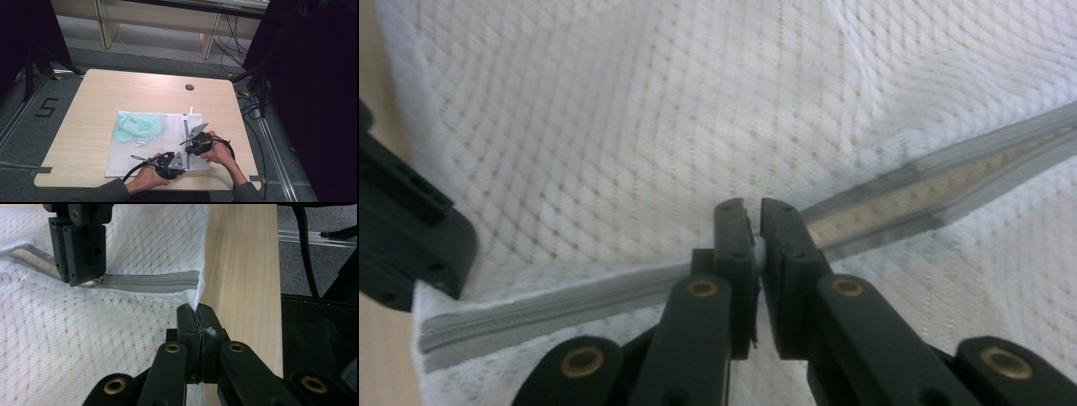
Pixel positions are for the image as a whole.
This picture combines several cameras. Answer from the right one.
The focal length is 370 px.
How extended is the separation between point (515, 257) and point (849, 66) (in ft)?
0.429

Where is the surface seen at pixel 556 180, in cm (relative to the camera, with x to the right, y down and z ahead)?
(-5.7, -0.8, 13.0)

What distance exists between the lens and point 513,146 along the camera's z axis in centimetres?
13.4

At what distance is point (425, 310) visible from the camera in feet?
0.281

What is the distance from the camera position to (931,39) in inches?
5.50

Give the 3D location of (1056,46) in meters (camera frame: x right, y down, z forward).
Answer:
(0.126, -0.058, 0.136)

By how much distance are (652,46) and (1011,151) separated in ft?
0.443

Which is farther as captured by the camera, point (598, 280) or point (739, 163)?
point (739, 163)

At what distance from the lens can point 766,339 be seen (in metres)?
0.102

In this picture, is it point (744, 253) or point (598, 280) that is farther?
point (598, 280)

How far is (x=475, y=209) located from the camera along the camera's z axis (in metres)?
0.128

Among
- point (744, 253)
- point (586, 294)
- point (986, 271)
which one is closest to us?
point (744, 253)

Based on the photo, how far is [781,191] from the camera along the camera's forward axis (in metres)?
0.115

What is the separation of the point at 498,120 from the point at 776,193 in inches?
4.18

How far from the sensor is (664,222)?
0.410 feet

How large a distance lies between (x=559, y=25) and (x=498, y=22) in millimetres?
25

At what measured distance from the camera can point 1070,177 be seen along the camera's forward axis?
0.416 feet

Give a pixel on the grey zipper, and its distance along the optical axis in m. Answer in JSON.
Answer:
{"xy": [901, 198], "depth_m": 0.113}
